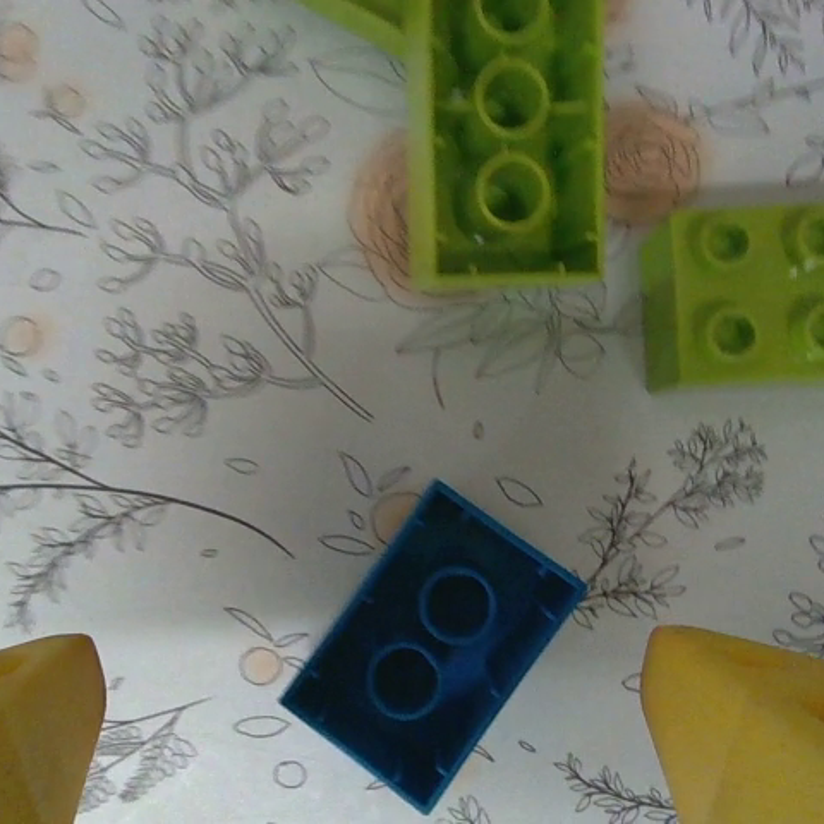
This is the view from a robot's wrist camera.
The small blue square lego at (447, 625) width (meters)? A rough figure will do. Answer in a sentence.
The small blue square lego at (447, 625) is roughly 0.03 m across.
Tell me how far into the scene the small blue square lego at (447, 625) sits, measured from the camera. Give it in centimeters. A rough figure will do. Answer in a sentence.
The distance from the camera to the small blue square lego at (447, 625) is 12 cm.
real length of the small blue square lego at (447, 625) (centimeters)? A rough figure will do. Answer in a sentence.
The longest side of the small blue square lego at (447, 625) is approximately 5 cm.
